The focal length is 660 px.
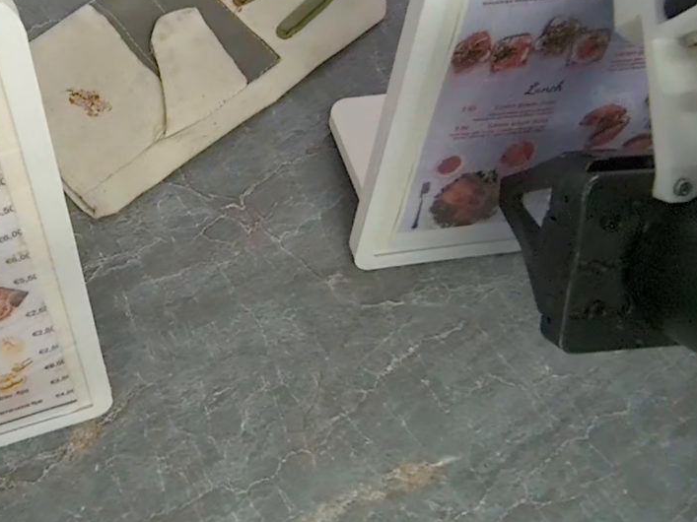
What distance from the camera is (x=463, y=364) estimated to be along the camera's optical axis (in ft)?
1.286

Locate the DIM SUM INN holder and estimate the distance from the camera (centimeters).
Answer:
(45, 194), 21.1 centimeters

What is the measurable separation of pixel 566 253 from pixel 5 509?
265mm

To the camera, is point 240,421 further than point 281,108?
No

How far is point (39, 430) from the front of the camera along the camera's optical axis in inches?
12.10

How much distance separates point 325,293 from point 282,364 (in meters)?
0.047

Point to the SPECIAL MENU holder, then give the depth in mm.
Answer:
[431,50], 296 mm

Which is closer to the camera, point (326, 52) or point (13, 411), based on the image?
point (13, 411)

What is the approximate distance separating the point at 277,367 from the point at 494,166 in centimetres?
14.5

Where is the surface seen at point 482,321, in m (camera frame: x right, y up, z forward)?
(0.067, -0.030, 0.405)

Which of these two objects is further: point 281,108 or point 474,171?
point 281,108

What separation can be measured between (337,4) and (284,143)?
0.364 feet

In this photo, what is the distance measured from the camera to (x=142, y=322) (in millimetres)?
350

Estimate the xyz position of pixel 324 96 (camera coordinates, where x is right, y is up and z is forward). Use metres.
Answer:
(-0.018, 0.101, 0.442)

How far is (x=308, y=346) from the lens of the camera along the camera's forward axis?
371 millimetres

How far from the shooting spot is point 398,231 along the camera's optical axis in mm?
380

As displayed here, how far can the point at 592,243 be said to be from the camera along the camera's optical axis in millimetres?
262

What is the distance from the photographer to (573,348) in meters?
0.279

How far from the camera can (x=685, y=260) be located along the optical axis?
0.795 ft
